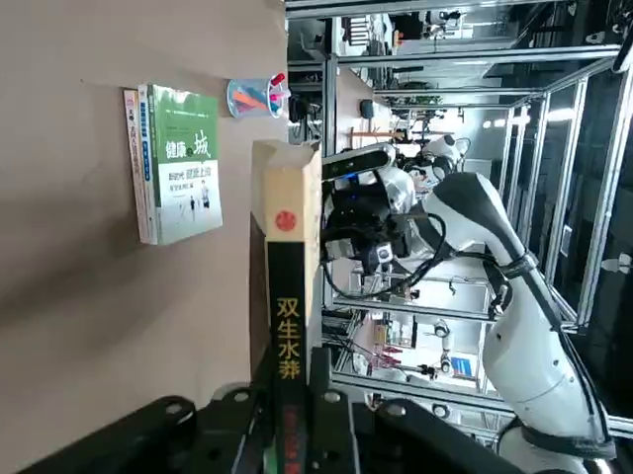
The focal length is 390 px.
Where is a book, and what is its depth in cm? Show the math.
Location: (179, 118)
Edge pixels: (177, 90), (183, 238)
Size in the image = √((183 - 177)² + (238 - 90)²) = 148 px
Actual size ≈ 23.6 cm
Depth = focal length × actual size / size in the image = 390 × 23.6 / 148 = 62.2 cm
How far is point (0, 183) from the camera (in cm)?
39.8
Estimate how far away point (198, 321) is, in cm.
78.6
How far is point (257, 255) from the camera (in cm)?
12.9
